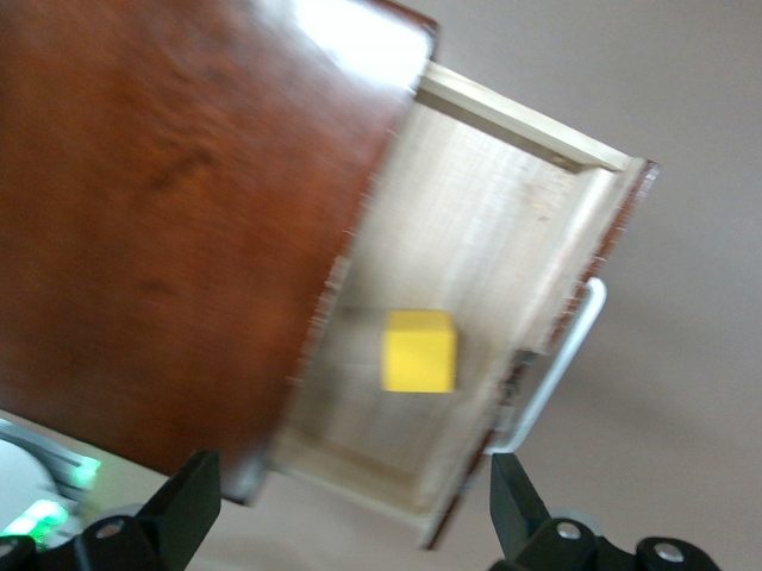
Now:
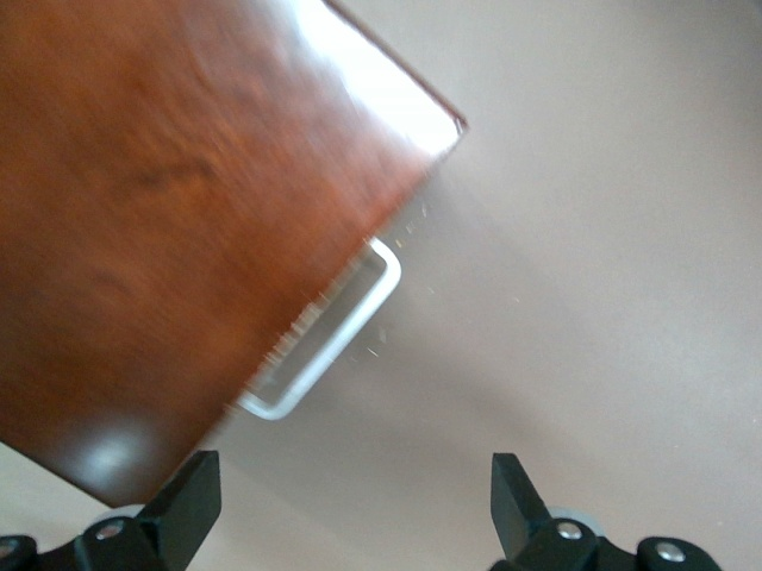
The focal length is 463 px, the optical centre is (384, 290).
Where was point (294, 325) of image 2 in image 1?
[328, 282]
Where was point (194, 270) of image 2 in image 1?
[224, 255]
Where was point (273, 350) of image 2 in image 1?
[316, 313]
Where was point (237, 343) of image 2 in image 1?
[282, 314]
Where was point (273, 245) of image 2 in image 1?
[286, 210]
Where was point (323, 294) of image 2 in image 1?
[346, 244]
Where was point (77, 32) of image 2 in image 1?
[65, 69]
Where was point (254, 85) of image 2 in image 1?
[223, 60]
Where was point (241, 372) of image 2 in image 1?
[293, 343]
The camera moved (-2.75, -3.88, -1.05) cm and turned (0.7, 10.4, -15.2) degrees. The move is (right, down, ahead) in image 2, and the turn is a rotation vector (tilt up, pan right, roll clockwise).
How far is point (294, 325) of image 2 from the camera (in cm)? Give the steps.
Same point in image 1: (328, 282)
Lens distortion: small
Without the rotation = (328, 282) rotated by (-0.7, -10.4, 15.2) degrees = (244, 261)
Disparity in y = 261 − 325 = -64 px
Pixels from centre = 261 − 290 = -29 px
Depth = (focal length × move down − pixels from centre × move ahead) ÷ disparity = (463 × (-3.88) − (-29) × (-1.05)) ÷ (-64) = (-1796.44 − 30.45) ÷ (-64) = -1826.89 ÷ (-64) = 28.5 cm
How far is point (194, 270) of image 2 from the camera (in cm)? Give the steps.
Same point in image 1: (224, 255)
Lens distortion: small
Without the rotation = (224, 255) rotated by (-0.7, -10.4, 15.2) degrees = (140, 202)
Disparity in y = 202 − 270 = -68 px
Pixels from centre = 202 − 290 = -88 px
Depth = (focal length × move down − pixels from centre × move ahead) ÷ disparity = (463 × (-3.88) − (-88) × (-1.05)) ÷ (-68) = (-1796.44 − 92.4) ÷ (-68) = -1888.84 ÷ (-68) = 27.8 cm
